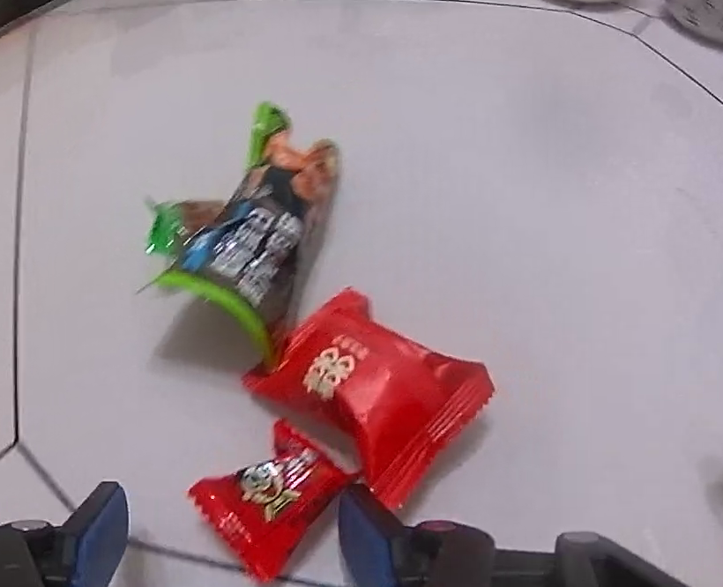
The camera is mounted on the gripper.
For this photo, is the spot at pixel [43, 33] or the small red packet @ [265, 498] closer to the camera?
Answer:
the small red packet @ [265, 498]
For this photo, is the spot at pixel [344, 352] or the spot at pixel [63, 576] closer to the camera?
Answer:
the spot at pixel [63, 576]
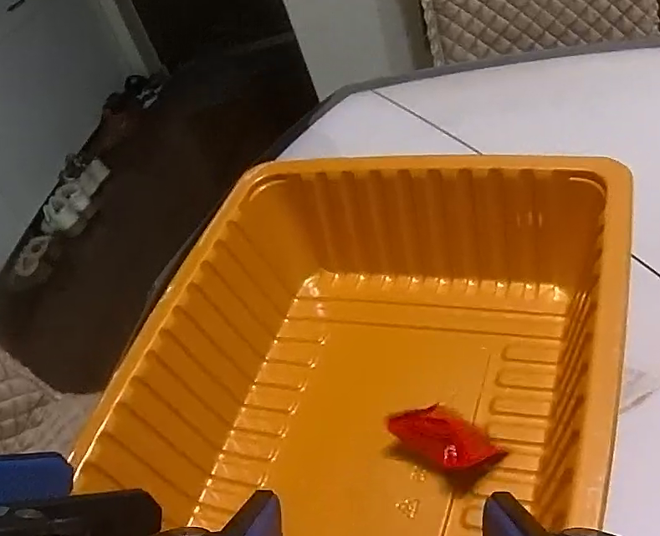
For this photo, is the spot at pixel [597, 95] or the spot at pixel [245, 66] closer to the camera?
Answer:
the spot at pixel [597, 95]
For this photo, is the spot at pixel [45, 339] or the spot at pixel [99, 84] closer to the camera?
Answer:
the spot at pixel [45, 339]
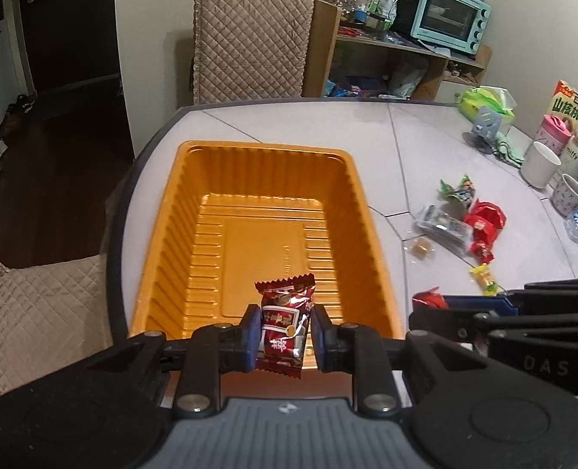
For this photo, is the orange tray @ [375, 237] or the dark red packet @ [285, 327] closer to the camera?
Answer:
the dark red packet
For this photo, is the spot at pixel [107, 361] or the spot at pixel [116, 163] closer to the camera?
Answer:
the spot at pixel [107, 361]
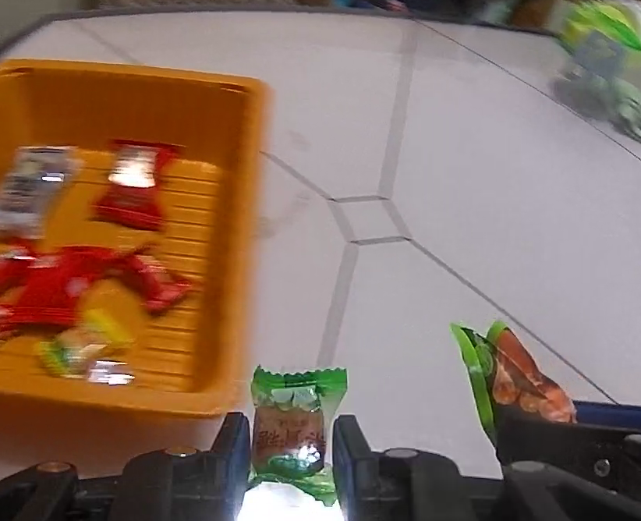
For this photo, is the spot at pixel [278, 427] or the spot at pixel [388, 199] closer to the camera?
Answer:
the spot at pixel [278, 427]
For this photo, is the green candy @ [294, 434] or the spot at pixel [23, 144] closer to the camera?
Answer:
the green candy @ [294, 434]
